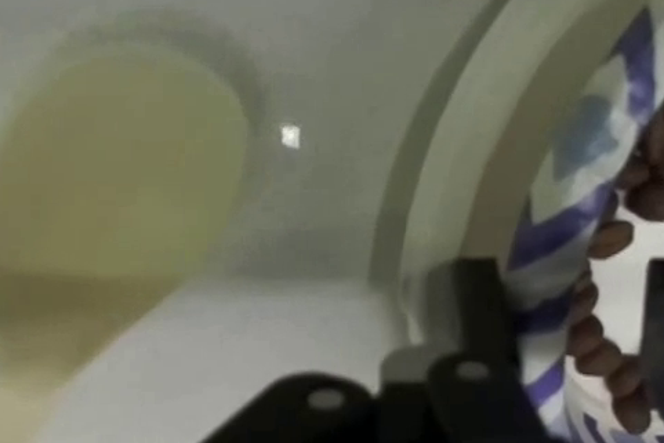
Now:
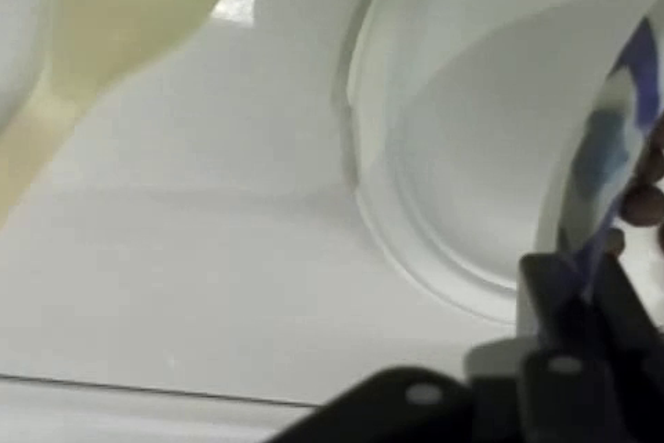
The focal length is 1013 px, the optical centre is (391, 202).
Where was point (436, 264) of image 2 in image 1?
out of view
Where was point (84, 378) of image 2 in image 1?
out of view
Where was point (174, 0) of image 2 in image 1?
[167, 218]
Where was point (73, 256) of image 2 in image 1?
out of view
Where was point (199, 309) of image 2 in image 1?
out of view
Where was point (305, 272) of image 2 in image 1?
out of view
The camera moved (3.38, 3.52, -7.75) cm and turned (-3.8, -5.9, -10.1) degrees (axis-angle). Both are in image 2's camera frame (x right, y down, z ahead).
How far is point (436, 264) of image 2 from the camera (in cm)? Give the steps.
Same point in image 1: out of view, so can't triangulate
Estimated depth ≈ 29.3 cm
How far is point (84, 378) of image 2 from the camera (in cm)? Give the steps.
Same point in image 1: out of view, so can't triangulate
Estimated depth ≈ 28.6 cm
